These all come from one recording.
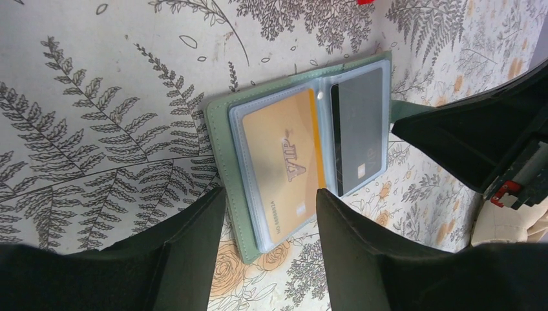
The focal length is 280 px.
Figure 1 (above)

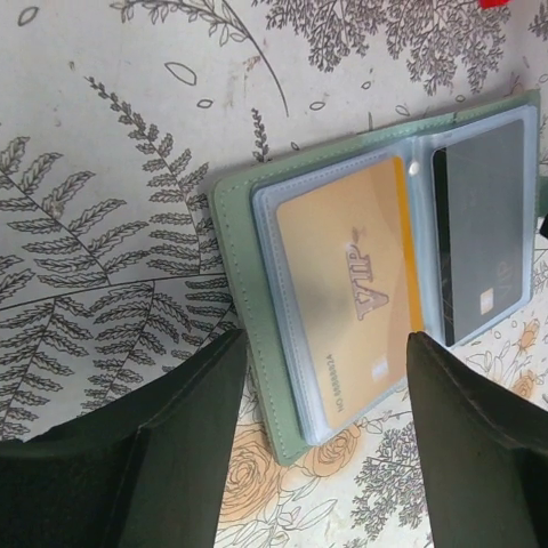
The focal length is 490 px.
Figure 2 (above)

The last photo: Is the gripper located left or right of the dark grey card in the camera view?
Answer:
left
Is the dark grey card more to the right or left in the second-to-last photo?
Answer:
right
